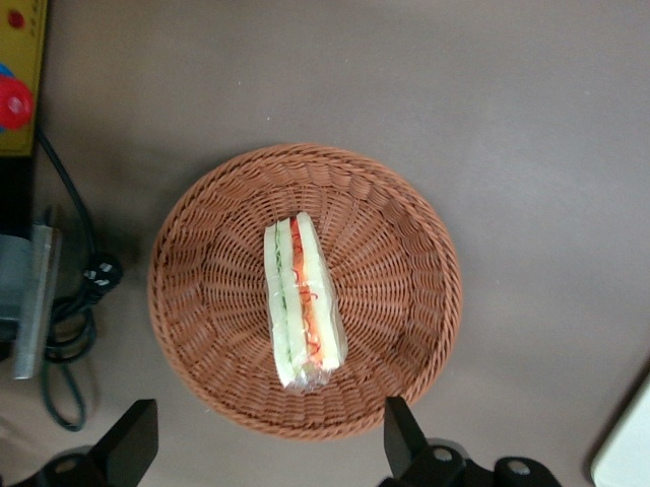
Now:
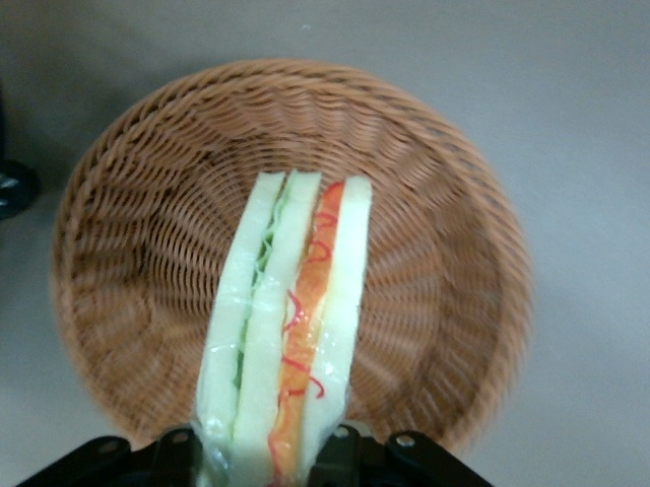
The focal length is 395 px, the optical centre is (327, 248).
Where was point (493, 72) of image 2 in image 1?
[394, 113]
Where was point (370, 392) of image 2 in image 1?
[379, 345]
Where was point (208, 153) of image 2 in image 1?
[229, 214]
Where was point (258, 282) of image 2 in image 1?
[281, 271]
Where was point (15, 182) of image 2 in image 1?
[110, 266]
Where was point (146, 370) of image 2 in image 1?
[223, 371]
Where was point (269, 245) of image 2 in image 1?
[279, 255]
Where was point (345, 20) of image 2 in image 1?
[292, 108]
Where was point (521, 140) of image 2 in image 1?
[427, 150]
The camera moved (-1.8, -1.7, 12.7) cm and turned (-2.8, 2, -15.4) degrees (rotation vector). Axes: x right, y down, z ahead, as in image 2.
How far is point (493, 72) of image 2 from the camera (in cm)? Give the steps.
Match in image 1: (394, 113)
Lens distortion: small
With the camera's turn undone = (394, 113) rotated by (2.8, -2, 15.4) degrees = (417, 114)
Disparity in x = 417 - 493 = -76 px
Pixels from centre = 417 - 327 = 90 px
Depth = (focal length * move right - pixels from centre * move ahead) / disparity = (395 * (-1.8) - 90 * 12.7) / (-76) = (-711 - 1143) / (-76) = -1854 / (-76) = 24.4 cm
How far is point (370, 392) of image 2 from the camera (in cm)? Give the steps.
Match in image 1: (379, 345)
Lens distortion: small
With the camera's turn undone = (379, 345) rotated by (2.8, -2, 15.4) degrees = (340, 333)
Disparity in y = 333 - 392 = -59 px
Pixels from centre = 333 - 248 = 85 px
Depth = (focal length * move down - pixels from centre * move ahead) / disparity = (395 * (-1.7) - 85 * 12.7) / (-59) = (-671.5 - 1079.5) / (-59) = -1751 / (-59) = 29.7 cm
